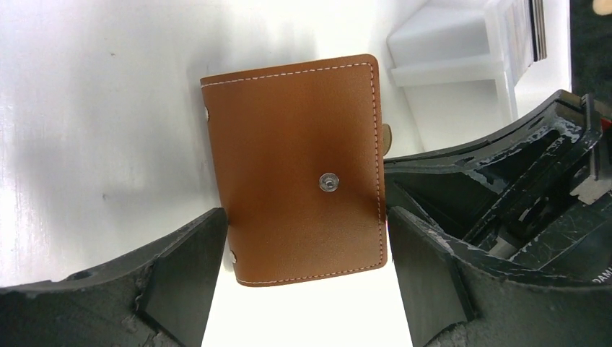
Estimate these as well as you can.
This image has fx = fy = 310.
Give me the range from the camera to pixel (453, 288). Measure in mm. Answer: About 81mm.
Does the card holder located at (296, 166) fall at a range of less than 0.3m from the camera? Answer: Yes.
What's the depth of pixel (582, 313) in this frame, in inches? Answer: About 1.8in.
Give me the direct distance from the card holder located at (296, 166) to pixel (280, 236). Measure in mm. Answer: About 36mm.
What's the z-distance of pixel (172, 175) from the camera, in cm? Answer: About 14.6cm.
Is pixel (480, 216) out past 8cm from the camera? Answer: Yes.
